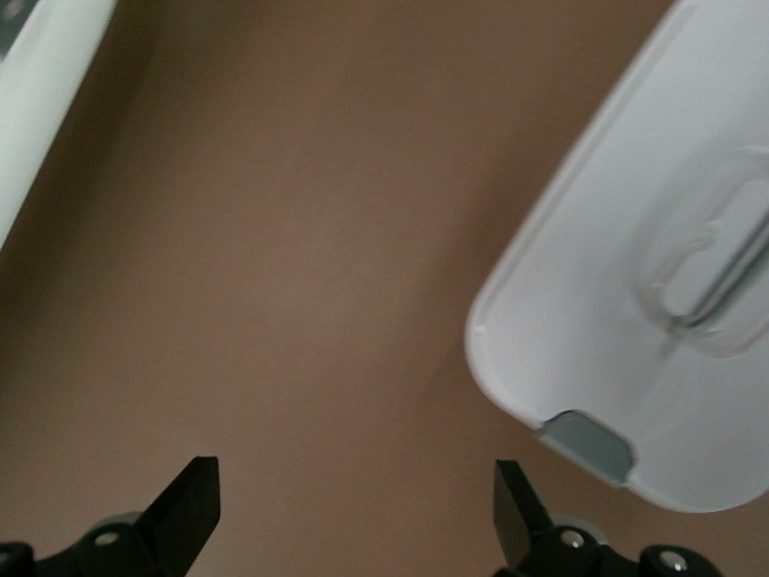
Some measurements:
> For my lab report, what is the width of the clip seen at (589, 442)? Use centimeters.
3.2 cm.
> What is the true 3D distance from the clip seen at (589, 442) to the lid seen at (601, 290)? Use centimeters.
10.4 cm.
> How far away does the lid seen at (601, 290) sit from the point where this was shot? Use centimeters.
30.1 cm.
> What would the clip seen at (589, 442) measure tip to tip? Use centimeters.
6.4 cm.
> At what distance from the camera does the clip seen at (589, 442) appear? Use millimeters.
314 mm.
